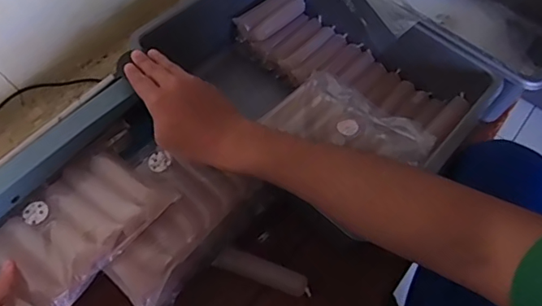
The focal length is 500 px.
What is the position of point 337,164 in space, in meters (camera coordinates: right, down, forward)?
(0.059, 0.009, 0.436)

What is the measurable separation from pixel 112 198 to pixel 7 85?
22.9cm

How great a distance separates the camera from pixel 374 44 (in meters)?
0.712

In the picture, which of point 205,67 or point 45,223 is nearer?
point 45,223

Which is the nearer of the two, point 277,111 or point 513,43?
point 277,111

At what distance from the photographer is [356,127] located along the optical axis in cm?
58.9

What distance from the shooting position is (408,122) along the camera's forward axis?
1.917 ft

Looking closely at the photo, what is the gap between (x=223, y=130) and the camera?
47.3 centimetres

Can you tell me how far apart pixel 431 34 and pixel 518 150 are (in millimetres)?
193

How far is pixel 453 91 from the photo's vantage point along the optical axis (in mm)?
673

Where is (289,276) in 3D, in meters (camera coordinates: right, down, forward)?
(0.022, 0.138, 0.576)

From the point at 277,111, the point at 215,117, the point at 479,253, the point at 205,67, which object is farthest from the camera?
the point at 205,67

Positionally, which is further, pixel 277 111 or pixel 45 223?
pixel 277 111

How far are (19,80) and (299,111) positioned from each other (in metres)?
0.352

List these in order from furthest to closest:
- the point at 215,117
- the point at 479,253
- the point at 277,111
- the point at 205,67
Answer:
the point at 205,67
the point at 277,111
the point at 215,117
the point at 479,253

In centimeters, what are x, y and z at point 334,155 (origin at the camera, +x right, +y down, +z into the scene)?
(5.7, 0.1, 44.2)

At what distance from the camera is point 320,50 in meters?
0.746

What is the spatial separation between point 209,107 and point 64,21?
268mm

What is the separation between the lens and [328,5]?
729 millimetres

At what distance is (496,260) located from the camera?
1.251ft

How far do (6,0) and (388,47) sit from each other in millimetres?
483

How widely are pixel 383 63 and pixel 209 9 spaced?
26.9 centimetres

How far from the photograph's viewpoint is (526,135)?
107.2 centimetres
